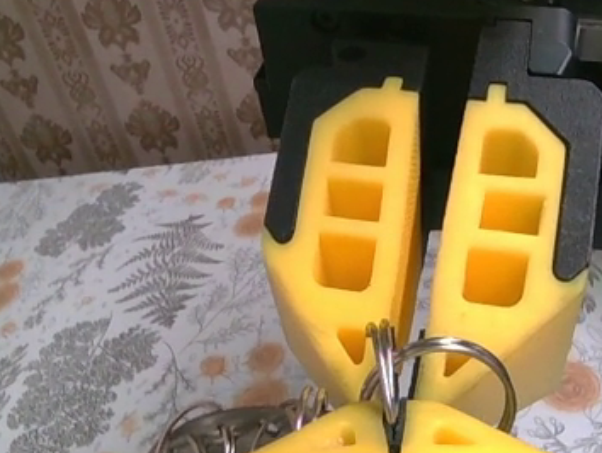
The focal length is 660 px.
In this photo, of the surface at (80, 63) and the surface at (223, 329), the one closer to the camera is the surface at (223, 329).
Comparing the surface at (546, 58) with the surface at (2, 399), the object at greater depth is the surface at (2, 399).
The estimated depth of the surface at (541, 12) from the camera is 0.130 m.
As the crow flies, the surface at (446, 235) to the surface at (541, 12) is 0.054 m.
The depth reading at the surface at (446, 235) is 0.114 m.
